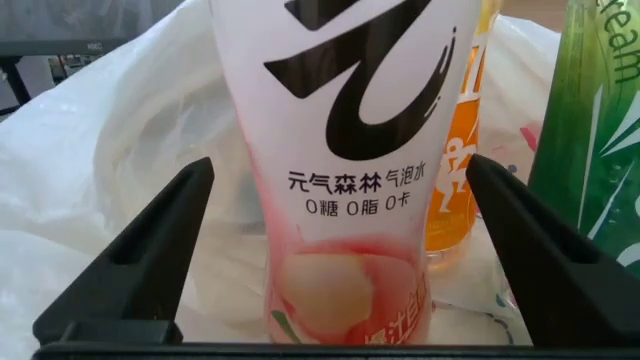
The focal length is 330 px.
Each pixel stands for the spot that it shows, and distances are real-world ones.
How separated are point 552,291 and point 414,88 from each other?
6.0cm

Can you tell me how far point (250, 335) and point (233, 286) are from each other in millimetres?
31

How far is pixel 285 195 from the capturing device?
7.3cm

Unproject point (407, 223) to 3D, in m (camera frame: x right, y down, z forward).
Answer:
(0.021, 0.010, 0.077)

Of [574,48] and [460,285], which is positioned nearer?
[574,48]

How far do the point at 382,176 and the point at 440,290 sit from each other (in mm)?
126

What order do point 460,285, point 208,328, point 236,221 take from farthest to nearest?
1. point 236,221
2. point 460,285
3. point 208,328

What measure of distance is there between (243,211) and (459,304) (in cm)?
13.2

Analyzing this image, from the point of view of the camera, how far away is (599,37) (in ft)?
0.328

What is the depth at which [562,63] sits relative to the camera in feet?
0.377

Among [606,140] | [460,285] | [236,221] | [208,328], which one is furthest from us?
[236,221]

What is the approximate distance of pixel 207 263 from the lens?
173 millimetres

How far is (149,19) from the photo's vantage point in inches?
14.40

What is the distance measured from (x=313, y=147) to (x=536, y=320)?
73 millimetres

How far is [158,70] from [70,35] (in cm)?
37.0

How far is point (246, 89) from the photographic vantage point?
0.211 ft

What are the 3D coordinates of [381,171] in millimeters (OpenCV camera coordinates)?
(13, -2, 67)

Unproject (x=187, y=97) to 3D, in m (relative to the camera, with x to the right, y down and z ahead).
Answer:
(-0.060, -0.038, 0.150)

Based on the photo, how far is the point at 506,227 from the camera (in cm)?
9.7

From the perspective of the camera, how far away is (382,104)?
59 millimetres

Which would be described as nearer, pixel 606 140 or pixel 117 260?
pixel 117 260

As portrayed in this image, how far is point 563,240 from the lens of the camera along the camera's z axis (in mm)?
83

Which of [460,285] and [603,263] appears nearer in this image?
[603,263]
